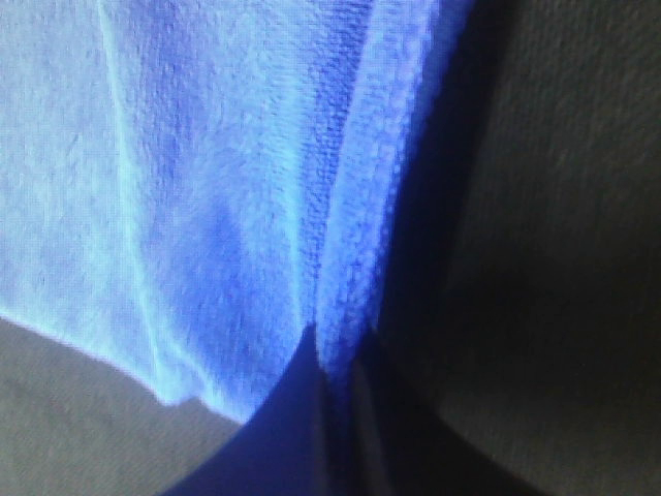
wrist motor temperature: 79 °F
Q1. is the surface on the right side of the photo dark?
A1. yes, the surface on the right is dark.

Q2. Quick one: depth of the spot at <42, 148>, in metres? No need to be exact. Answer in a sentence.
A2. Seen from the camera, the spot at <42, 148> lies at a depth of 0.16 meters.

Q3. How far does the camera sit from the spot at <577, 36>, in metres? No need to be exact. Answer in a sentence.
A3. Looking through the camera, the spot at <577, 36> is about 0.09 meters away.

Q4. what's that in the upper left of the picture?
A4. it's a piece of soft, fuzzy blue cloth.

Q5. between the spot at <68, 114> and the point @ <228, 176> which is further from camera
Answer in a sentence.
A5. Between the spot at <68, 114> and the point @ <228, 176>, the object deeper in the scene is the spot at <68, 114>.

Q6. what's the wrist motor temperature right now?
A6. the wrist motor is at 79 °F.

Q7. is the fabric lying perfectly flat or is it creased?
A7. creased, with raised folds

